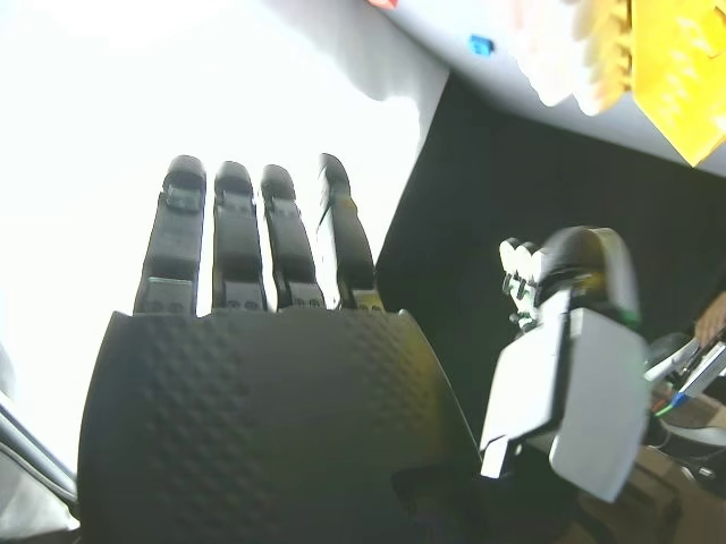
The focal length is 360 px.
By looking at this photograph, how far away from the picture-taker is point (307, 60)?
0.498 m

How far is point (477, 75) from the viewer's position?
612mm

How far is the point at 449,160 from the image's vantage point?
0.767 meters

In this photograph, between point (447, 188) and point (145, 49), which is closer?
point (145, 49)

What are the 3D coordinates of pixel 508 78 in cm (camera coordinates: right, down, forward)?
(22.9, -34.0, 56.1)

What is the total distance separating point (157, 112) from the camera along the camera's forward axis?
0.404 meters

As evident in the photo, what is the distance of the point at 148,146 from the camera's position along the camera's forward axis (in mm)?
410

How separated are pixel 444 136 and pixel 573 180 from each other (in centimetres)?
27.6

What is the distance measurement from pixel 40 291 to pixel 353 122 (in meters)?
0.481

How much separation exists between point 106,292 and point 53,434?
19.8 cm

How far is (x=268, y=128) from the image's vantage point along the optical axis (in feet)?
1.623

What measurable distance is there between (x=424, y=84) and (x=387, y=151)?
144 mm

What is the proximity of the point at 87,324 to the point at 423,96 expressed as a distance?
2.110 ft

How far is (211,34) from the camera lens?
410mm

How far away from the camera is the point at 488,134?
0.757 meters

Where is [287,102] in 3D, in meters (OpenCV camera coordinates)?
(-0.108, -0.266, 0.500)

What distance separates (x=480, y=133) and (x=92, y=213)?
2.331ft

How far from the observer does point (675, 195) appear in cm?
63.1

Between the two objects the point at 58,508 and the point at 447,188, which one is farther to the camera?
the point at 447,188

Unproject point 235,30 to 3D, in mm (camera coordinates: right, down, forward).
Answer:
(-158, -320, 425)

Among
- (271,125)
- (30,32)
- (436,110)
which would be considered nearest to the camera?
(30,32)

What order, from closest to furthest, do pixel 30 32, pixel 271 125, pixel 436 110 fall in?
pixel 30 32 < pixel 271 125 < pixel 436 110
